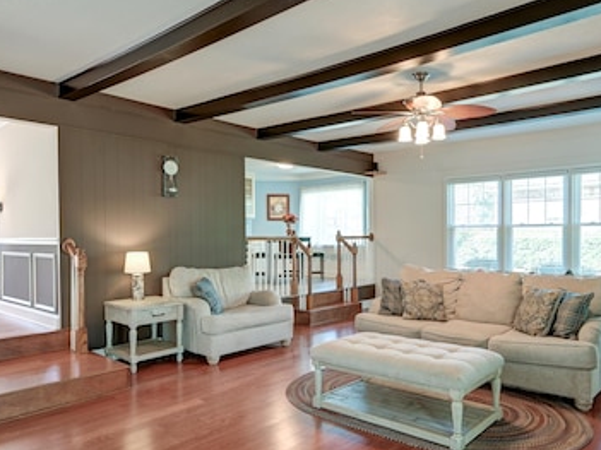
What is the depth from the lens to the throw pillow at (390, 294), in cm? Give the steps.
Opposite edges: (392, 278), (391, 315)
Real span parallel to the image plane ≈ 37.4 cm
Apparent span = √((392 − 391)² + (315 − 278)²) = 37 px
Focal length ≈ 500 px
Distance = focal length × real span ÷ apparent span = 500 × 37.4 ÷ 37 = 505.4 cm
